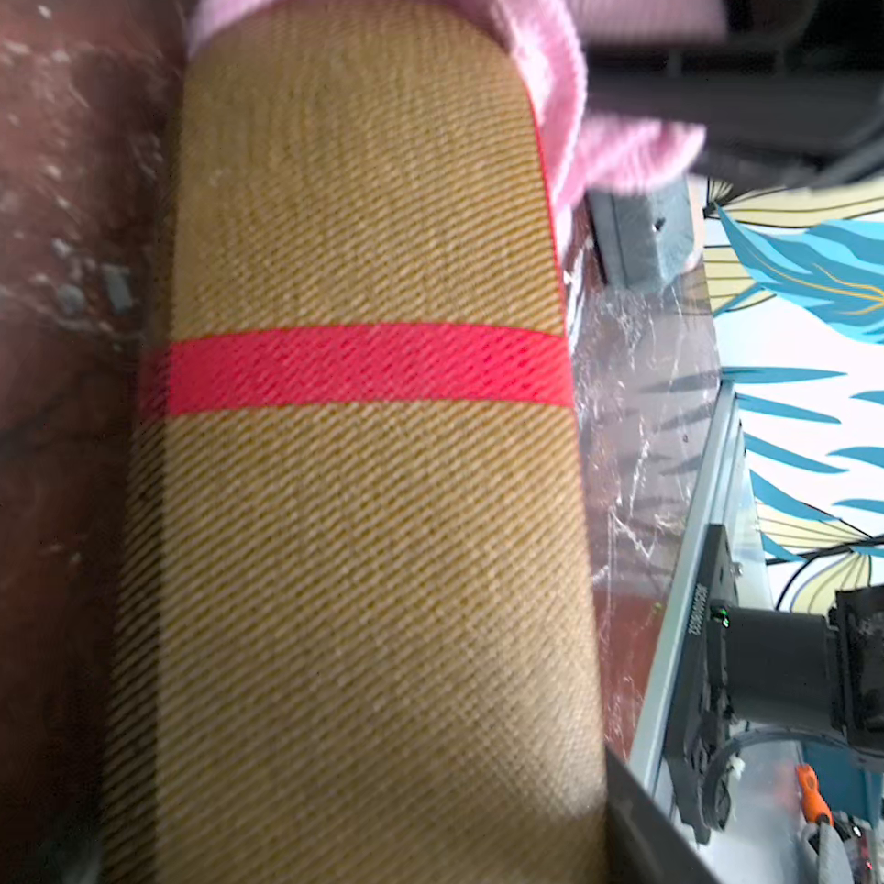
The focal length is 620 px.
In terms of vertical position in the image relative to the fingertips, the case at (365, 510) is further up.
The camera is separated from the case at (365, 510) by 7 centimetres.
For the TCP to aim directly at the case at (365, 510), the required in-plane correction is 0 centimetres to the right and 4 centimetres up.
